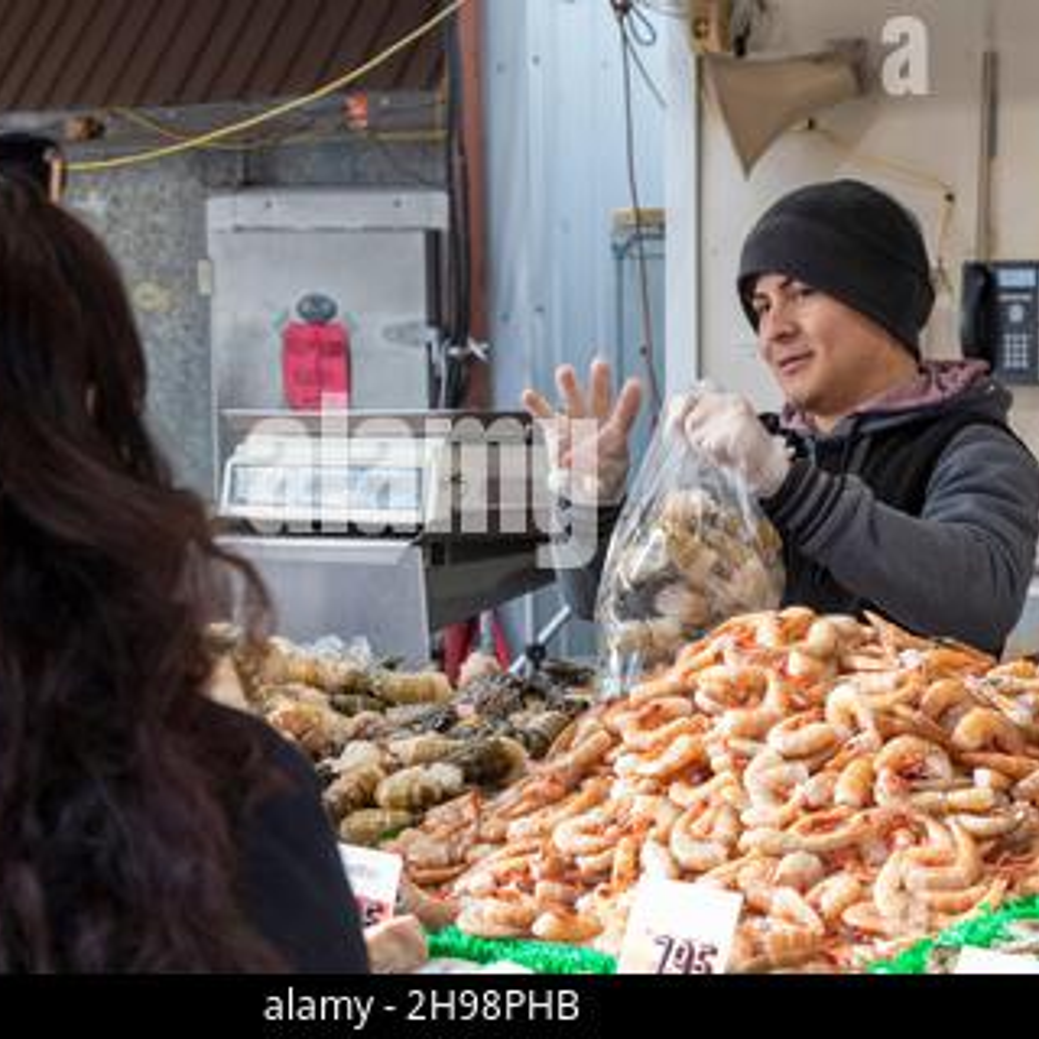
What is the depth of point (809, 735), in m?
2.27
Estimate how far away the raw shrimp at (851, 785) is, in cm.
220.1
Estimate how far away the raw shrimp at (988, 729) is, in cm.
229.3
